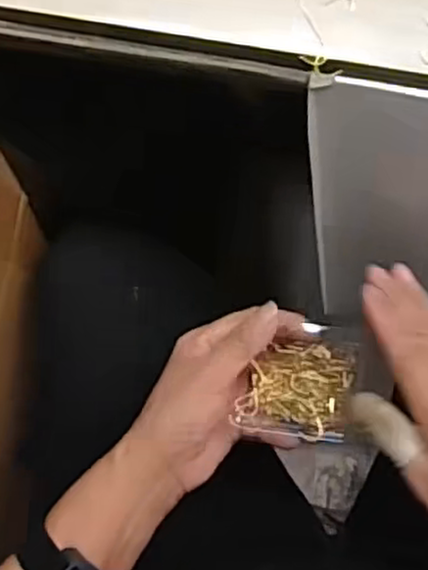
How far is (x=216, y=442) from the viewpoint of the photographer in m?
0.44

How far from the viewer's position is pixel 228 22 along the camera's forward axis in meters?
0.38

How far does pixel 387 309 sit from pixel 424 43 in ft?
0.45

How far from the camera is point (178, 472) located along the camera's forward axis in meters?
0.42

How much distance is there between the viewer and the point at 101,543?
0.40 m

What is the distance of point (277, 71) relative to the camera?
1.254 ft

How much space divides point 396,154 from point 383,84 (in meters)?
0.05

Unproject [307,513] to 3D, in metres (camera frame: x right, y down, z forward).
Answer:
(0.073, 0.180, 0.544)

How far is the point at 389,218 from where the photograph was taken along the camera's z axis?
42.2 cm

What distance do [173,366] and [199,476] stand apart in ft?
0.23

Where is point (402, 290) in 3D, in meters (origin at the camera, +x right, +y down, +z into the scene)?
(0.106, 0.003, 0.393)

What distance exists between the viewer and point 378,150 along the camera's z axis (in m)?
0.41

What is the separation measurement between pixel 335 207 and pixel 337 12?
0.11 metres

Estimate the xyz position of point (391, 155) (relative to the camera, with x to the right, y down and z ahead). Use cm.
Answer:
(10.1, -7.3, 40.7)

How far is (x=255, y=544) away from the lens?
1.650ft

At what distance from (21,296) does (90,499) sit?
0.22m

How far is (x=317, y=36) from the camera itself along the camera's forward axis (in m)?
0.37
